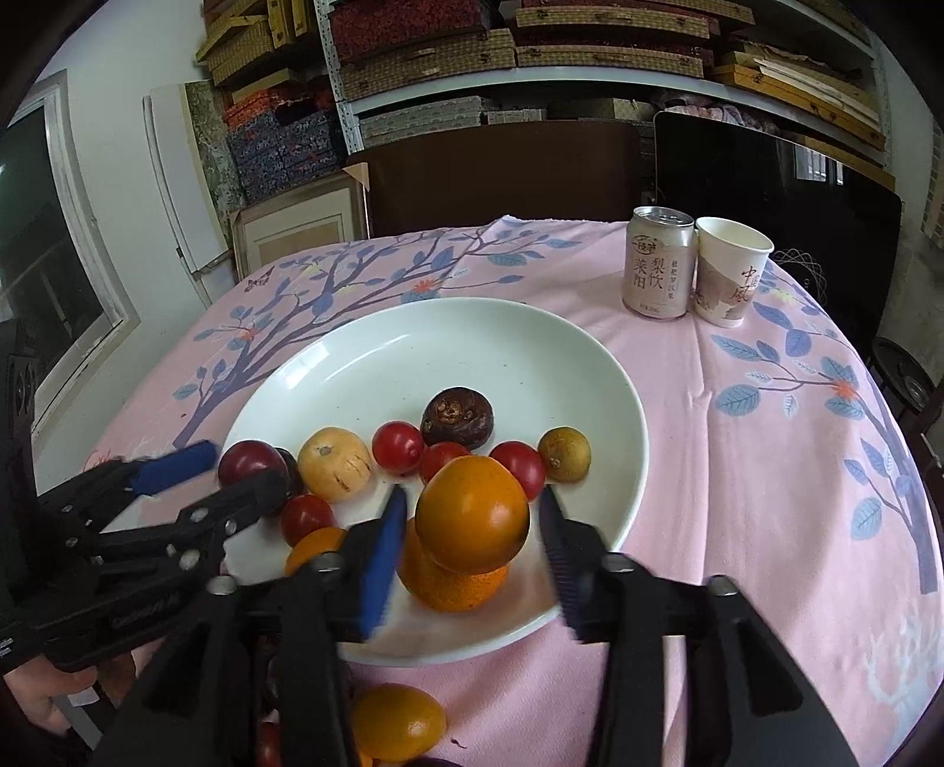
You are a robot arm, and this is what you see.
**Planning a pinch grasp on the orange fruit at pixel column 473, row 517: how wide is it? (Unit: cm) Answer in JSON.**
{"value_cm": 3.6}

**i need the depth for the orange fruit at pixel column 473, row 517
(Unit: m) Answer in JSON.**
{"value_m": 0.101}

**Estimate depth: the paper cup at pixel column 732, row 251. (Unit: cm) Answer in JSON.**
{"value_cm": 21.1}

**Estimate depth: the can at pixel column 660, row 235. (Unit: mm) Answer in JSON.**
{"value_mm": 237}

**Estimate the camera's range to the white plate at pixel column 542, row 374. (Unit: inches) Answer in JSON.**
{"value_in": 9.5}

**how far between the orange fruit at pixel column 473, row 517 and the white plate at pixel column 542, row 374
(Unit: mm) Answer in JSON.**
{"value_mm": 157}

